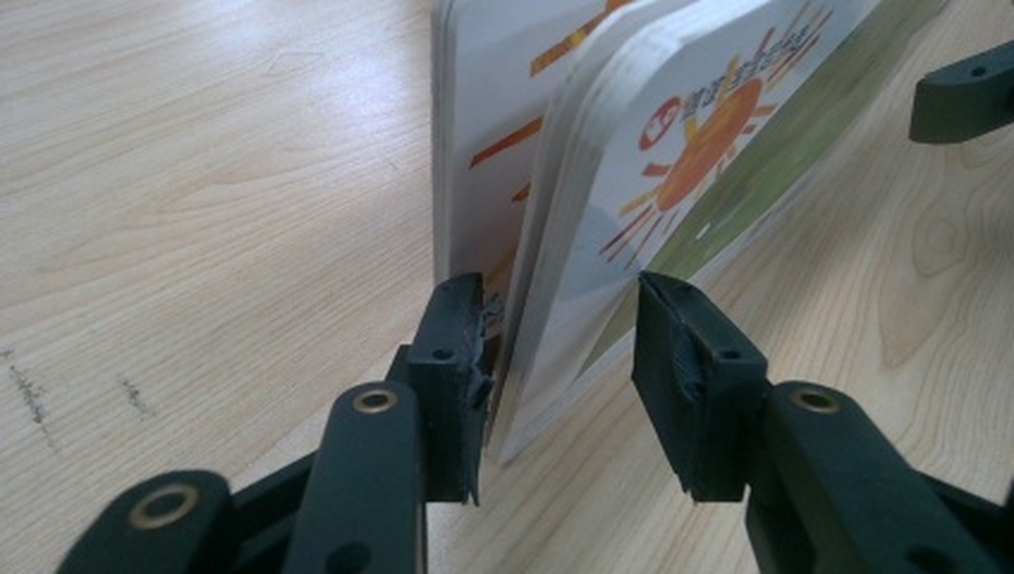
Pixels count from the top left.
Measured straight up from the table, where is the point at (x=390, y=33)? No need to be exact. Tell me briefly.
The point at (x=390, y=33) is 0.00 m above the table.

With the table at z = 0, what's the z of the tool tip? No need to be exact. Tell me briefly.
The fingertips are 0.06 m off the table.

